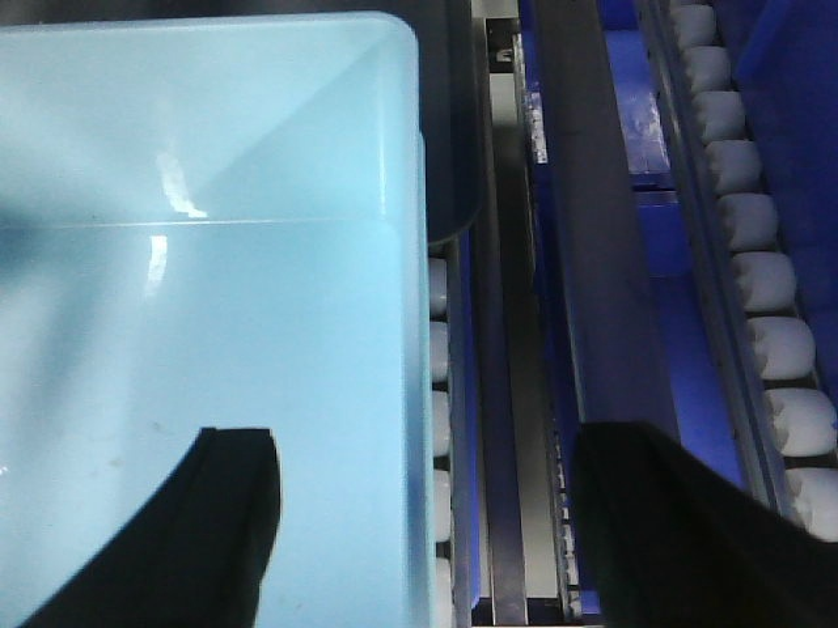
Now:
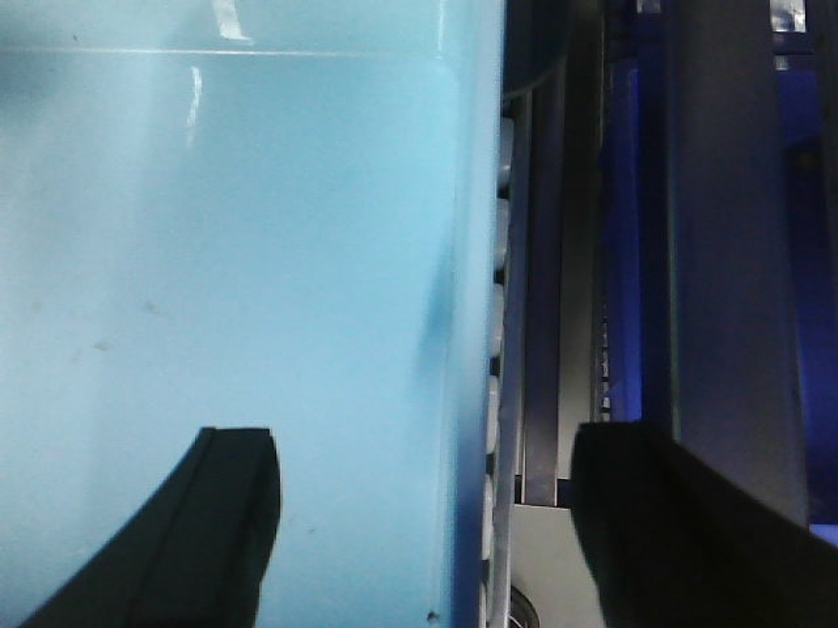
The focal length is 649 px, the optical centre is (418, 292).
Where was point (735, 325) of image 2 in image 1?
[629, 409]
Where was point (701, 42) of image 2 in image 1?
[580, 199]
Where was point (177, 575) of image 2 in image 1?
on the gripper
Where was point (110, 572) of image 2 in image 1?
on the gripper
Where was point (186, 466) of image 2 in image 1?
on the gripper
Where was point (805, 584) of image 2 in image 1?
on the gripper
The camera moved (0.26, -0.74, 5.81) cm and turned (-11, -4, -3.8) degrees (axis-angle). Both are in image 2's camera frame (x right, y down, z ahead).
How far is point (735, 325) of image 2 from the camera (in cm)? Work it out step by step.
Same point in image 1: (629, 409)
Lens distortion: small
With the camera's turn undone = (629, 409) rotated by (11, 4, 3.8) degrees = (672, 300)
Shift in x = 672 - 735 = -63 px
Pixels from centre = 672 - 418 = 254 px
Depth = (focal length · move right - pixels from centre · move ahead) / shift = (649 · 0.26 - 254 · 5.81) / (-63) = (168.74 - 1475.74) / (-63) = -1307 / (-63) = 20.7 cm
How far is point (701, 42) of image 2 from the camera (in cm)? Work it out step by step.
Same point in image 1: (580, 199)
Lens distortion: small
With the camera's turn undone = (580, 199) rotated by (11, 4, 3.8) degrees = (649, 77)
Shift in x = 649 - 701 = -52 px
Pixels from centre = 649 - 418 = 231 px
Depth = (focal length · move right - pixels from centre · move ahead) / shift = (649 · 0.26 - 231 · 5.81) / (-52) = (168.74 - 1342.11) / (-52) = -1173.37 / (-52) = 22.6 cm
